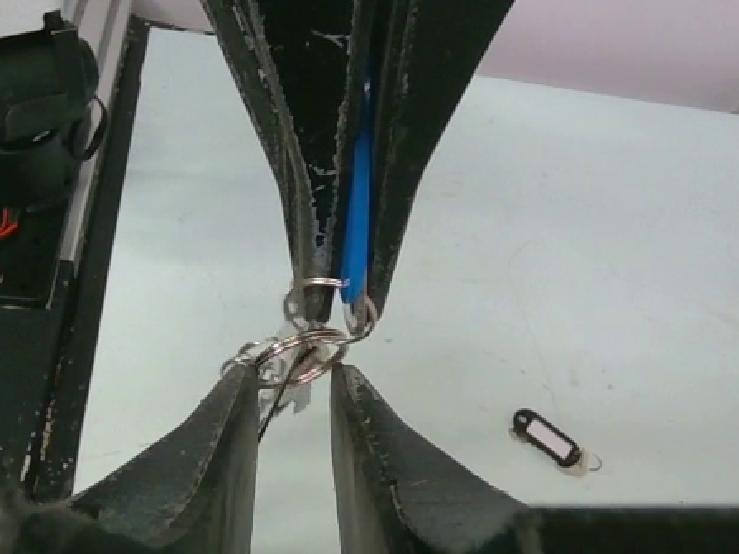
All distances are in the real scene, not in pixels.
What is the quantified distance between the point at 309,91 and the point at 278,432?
1.158 feet

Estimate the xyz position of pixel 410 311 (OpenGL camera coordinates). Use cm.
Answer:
(2.8, -2.5, -52.2)

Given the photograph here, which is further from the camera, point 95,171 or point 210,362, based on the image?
point 95,171

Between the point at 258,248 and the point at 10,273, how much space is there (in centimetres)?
17.2

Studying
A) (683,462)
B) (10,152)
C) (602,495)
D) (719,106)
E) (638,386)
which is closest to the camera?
(10,152)

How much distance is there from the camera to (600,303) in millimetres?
579

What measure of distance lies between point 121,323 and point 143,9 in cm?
41.4

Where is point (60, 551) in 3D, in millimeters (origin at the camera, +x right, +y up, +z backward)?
(-15, -13, -32)

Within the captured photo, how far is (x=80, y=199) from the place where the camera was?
1.644 feet

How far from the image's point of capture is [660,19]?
0.794 meters

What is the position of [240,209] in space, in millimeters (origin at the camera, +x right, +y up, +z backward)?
(-100, 52, -542)

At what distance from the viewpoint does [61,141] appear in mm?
455

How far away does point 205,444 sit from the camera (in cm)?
9.5

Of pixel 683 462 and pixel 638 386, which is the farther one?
pixel 638 386

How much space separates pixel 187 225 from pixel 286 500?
22.0cm

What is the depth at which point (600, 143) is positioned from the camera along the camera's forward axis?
2.368ft

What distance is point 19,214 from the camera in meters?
0.466

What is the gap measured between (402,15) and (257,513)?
349mm

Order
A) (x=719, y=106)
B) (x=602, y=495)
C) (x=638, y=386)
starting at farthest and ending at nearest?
(x=719, y=106), (x=638, y=386), (x=602, y=495)

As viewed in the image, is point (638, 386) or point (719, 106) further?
point (719, 106)

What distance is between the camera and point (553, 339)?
0.541 metres

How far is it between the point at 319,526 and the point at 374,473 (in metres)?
0.337

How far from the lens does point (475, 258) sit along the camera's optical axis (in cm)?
57.5
